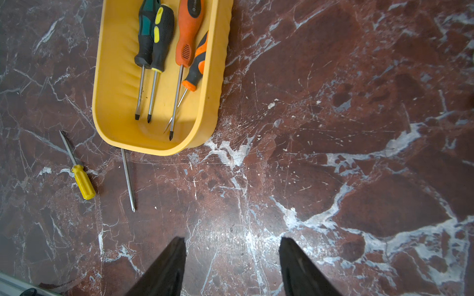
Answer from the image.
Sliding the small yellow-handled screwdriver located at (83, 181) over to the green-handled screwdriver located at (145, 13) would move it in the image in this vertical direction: up.
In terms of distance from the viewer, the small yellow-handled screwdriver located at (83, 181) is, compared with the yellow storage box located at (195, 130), farther.
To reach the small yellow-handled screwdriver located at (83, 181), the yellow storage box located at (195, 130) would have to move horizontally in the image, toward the left.
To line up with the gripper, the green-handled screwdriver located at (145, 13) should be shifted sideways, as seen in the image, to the right.
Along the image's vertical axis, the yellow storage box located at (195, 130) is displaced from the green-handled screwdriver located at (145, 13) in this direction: down.
